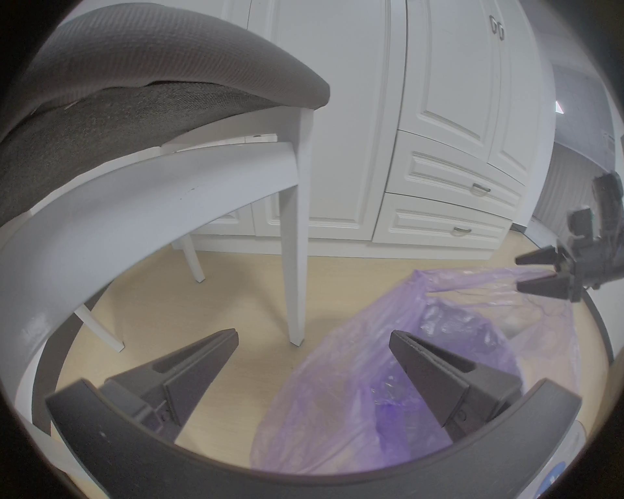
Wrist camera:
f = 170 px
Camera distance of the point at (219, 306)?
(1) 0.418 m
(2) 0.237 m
1
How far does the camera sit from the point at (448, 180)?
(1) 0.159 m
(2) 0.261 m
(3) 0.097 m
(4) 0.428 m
4
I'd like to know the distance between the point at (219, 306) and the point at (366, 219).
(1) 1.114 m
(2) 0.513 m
2
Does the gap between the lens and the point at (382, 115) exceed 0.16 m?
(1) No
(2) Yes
2
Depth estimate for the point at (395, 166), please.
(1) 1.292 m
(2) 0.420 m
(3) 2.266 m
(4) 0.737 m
2
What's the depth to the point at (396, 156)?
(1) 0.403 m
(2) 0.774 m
1
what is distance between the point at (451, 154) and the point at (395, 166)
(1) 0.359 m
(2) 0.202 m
2
